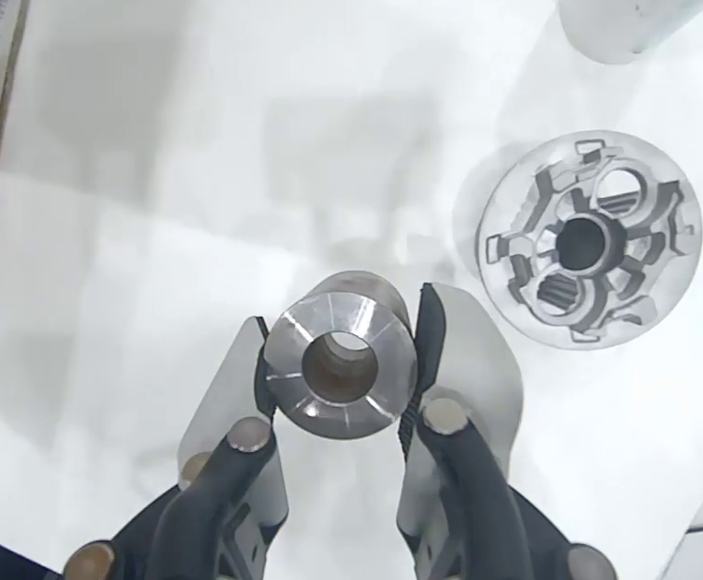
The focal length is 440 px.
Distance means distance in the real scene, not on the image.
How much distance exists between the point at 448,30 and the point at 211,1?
0.312 feet

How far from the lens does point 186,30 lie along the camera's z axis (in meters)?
0.180

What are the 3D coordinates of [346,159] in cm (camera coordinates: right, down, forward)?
(-0.3, -5.0, 17.9)

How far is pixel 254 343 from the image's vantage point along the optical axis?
0.116m

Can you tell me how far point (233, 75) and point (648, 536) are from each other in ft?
0.853

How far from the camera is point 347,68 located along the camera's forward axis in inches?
6.84

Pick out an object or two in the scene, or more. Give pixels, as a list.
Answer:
- short metal cylinder [340, 366]

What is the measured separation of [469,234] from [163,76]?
0.464 feet

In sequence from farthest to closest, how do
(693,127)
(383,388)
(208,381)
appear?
(208,381) > (693,127) > (383,388)

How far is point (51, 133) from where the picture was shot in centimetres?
19.4

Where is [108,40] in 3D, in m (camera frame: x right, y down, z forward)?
(-0.103, -0.103, 0.185)

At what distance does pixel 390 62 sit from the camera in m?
0.171

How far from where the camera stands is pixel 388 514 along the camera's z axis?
0.660 ft

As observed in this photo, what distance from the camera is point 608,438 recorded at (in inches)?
7.06

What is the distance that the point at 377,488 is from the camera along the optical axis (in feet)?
0.656

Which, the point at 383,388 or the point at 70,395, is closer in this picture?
the point at 383,388

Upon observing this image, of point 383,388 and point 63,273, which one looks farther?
point 63,273

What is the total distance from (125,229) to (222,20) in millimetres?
96
